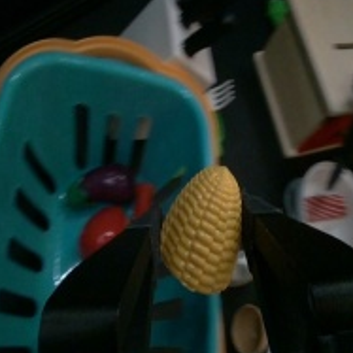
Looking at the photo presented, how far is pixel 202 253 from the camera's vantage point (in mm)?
120

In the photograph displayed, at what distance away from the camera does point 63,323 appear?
7.2 cm

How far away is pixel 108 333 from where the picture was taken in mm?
71

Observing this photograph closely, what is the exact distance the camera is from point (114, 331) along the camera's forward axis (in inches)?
2.79
